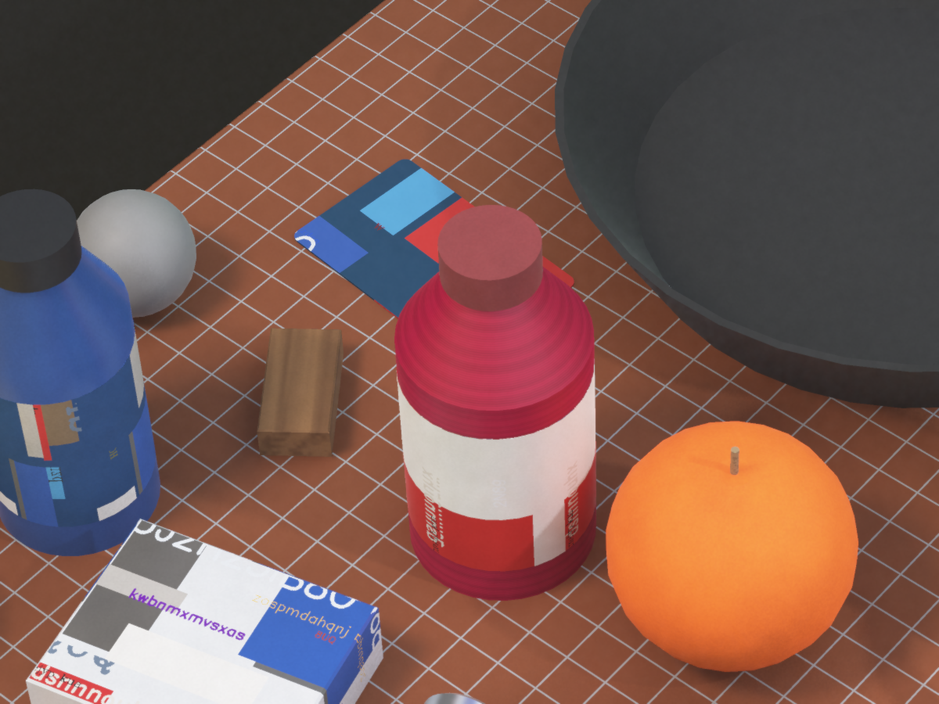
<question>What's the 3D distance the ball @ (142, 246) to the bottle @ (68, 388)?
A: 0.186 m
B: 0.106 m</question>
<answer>B</answer>
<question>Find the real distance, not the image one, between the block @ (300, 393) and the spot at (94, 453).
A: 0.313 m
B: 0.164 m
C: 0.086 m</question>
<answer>C</answer>
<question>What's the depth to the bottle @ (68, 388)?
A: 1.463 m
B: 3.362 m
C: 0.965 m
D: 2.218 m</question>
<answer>C</answer>
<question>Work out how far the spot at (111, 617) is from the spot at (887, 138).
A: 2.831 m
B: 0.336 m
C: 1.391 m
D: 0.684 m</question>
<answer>B</answer>
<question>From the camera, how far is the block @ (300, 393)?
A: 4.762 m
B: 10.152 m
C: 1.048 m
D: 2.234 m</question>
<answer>C</answer>
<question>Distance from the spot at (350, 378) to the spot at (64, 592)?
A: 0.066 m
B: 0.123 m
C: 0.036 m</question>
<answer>B</answer>
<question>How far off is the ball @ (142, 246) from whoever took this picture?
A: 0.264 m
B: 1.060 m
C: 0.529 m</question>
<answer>B</answer>
